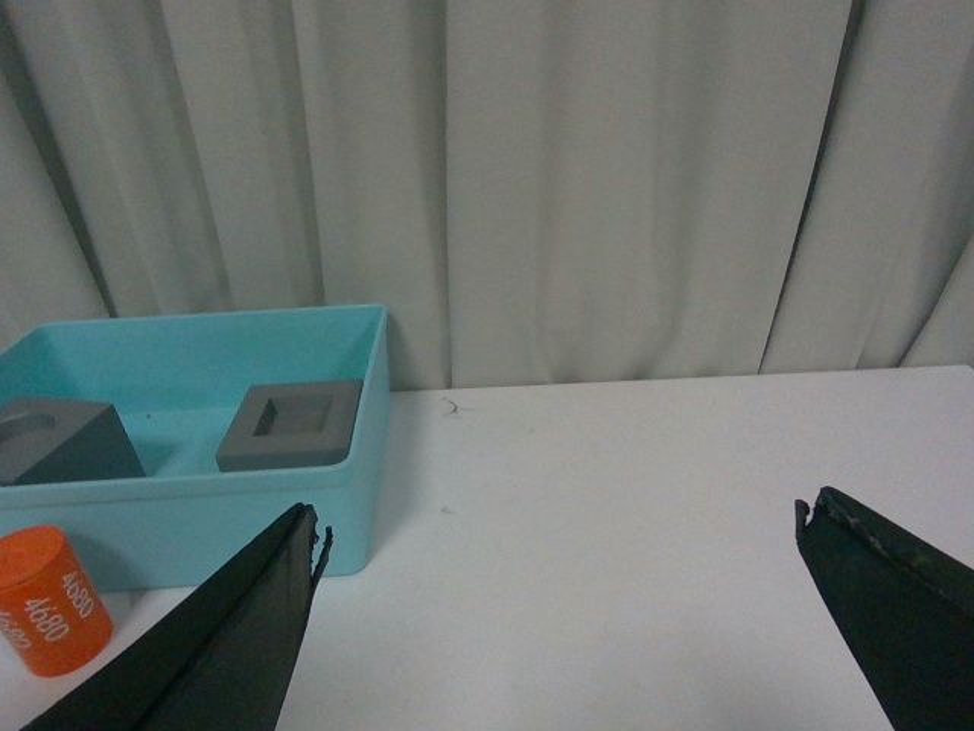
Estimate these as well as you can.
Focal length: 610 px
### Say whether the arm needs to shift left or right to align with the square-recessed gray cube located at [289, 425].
left

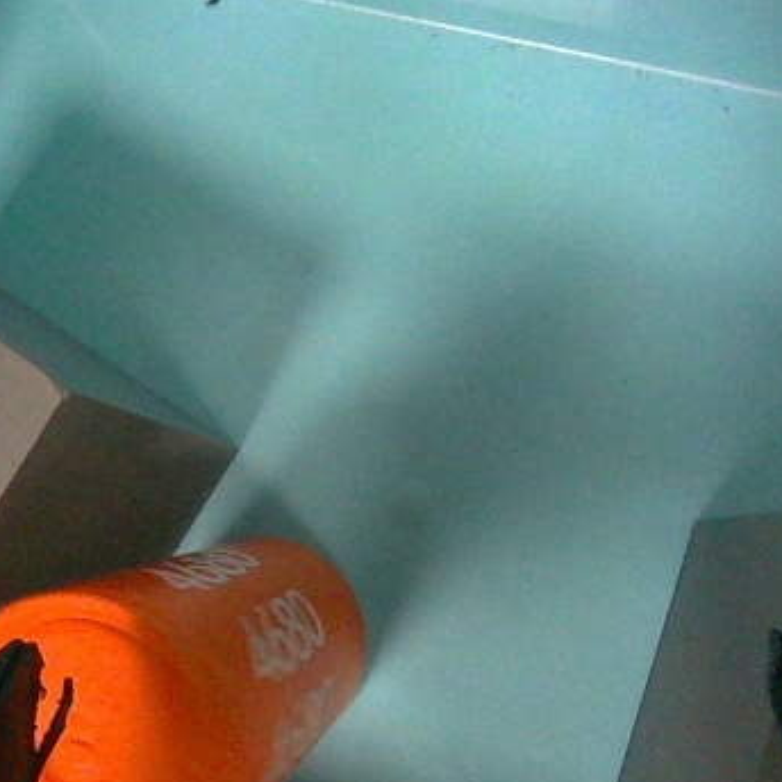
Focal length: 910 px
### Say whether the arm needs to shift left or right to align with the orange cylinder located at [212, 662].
left

